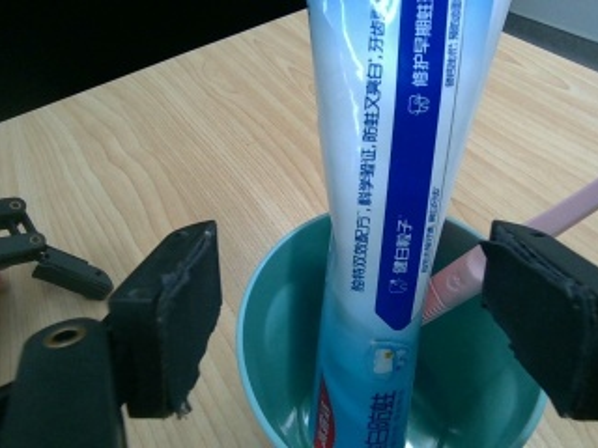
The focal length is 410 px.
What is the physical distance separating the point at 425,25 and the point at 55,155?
349mm

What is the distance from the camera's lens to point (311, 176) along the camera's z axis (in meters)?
0.30

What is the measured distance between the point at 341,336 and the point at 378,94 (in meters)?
0.07

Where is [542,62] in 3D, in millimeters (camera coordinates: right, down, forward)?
(224, -149, 361)

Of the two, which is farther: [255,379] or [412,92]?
[255,379]

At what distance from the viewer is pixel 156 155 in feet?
1.09

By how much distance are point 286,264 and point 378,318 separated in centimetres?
4.1

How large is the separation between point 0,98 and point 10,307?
446 mm

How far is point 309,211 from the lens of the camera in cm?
27.7

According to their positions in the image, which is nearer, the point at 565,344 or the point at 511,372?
the point at 565,344

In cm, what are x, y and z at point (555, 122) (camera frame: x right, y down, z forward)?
(20.1, -8.0, 30.7)

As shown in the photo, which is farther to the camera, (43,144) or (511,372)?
(43,144)

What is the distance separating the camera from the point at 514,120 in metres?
0.31

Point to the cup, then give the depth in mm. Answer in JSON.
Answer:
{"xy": [275, 308], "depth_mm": 145}

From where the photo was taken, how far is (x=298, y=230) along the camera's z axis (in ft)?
0.45

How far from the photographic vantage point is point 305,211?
0.910ft

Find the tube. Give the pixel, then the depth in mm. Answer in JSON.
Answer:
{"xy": [398, 187], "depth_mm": 100}

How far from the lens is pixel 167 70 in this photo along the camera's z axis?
1.382 ft

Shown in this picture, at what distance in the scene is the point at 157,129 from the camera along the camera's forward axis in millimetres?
357
